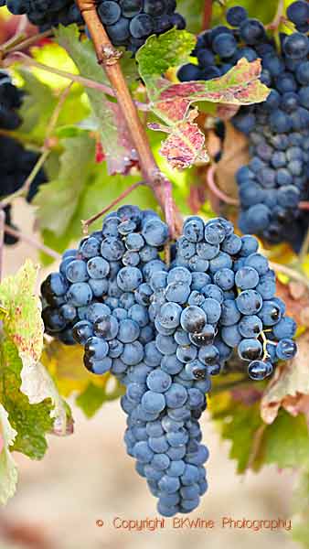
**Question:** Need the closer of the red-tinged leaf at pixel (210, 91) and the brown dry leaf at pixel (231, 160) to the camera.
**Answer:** red-tinged leaf

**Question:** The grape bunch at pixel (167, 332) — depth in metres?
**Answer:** 0.66

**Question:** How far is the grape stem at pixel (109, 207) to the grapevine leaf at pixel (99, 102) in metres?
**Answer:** 0.07

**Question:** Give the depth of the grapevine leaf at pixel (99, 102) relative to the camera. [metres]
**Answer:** 0.74

